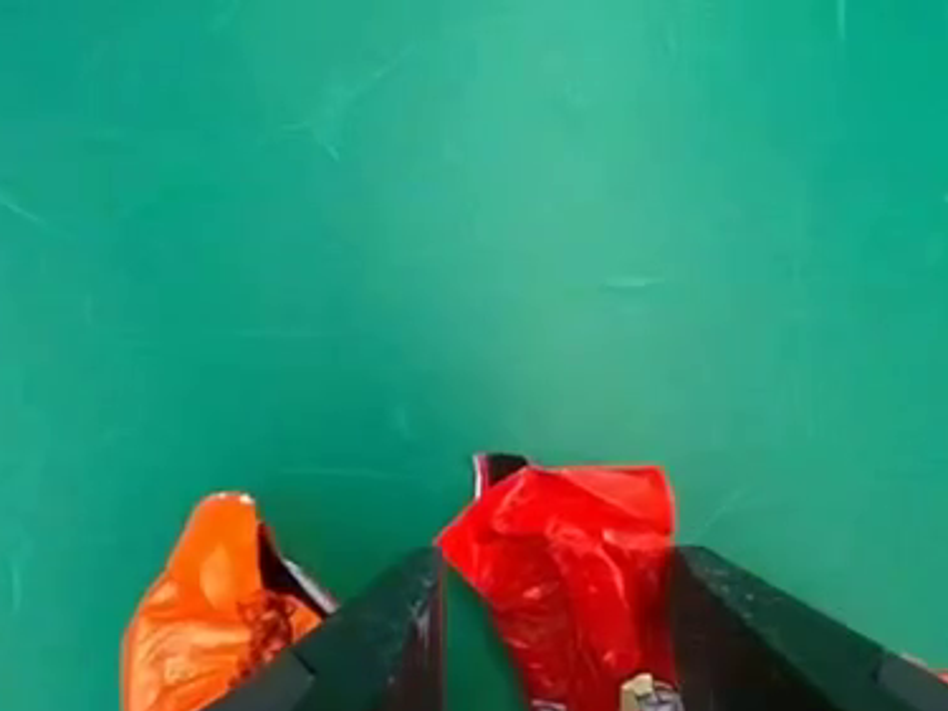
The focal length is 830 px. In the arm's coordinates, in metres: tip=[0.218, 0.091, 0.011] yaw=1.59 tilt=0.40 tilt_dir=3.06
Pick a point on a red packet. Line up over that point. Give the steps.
Red packet: pixel (559, 545)
Where the gripper would land: (559, 590)
Gap right in the picture: about 0.000 m
Gap up in the picture: about 0.006 m
Picture right, in the arm's axes = (cos(yaw), sin(yaw)) = (cos(1.59), sin(1.59)) = (-0.019, 1.000)
Picture up, in the arm's axes = (-sin(yaw), cos(yaw)) = (-1.000, -0.019)
Move = gap right * picture right + gap up * picture up = 0.000 * (-0.019, 1.000) + 0.006 * (-1.000, -0.019) = (-0.006, 0.000) m
Goal = tip + move = (0.218, 0.091) + (-0.006, 0.000) = (0.212, 0.091) m
Distance to move = sqrt((-0.006)^2 + 0.000^2) = 0.006 m
Already lined up (within 0.02 m)? 0.006 < 0.02, so yes
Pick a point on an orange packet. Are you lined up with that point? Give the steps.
Orange packet: pixel (195, 646)
Where the gripper would land: (559, 590)
Gap right in the picture: about -0.047 m
Gap up in the picture: about -0.006 m
Picture right, in the arm's axes = (cos(yaw), sin(yaw)) = (cos(1.59), sin(1.59)) = (-0.019, 1.000)
Picture up, in the arm's axes = (-sin(yaw), cos(yaw)) = (-1.000, -0.019)
Move = gap right * picture right + gap up * picture up = -0.047 * (-0.019, 1.000) + (-0.006) * (-1.000, -0.019) = (0.007, -0.047) m
Goal = tip + move = (0.218, 0.091) + (0.007, -0.047) = (0.225, 0.044) m
Distance to move = sqrt(0.007^2 + (-0.047)^2) = 0.048 m
Lined up (within 0.02 m)? 0.048 >= 0.02, so no
